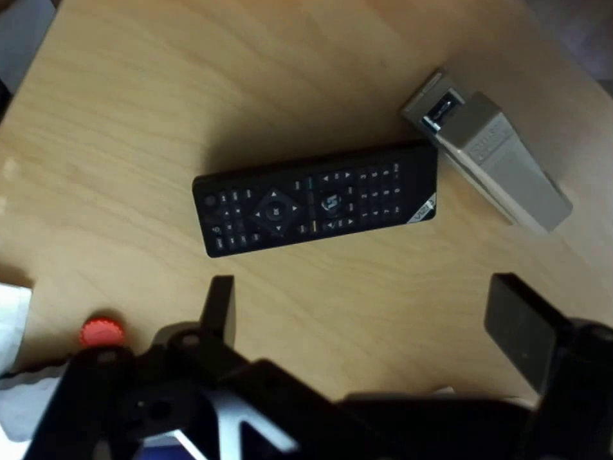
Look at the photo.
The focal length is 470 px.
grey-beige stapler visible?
yes
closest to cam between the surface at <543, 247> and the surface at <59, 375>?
the surface at <59, 375>
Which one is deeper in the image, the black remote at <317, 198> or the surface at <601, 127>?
the surface at <601, 127>
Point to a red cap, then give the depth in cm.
<101, 334>, 35 cm
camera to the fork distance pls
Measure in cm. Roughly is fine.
I don't see the fork anywhere in the frame.
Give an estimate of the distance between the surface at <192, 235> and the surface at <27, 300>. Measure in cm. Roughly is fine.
13 cm
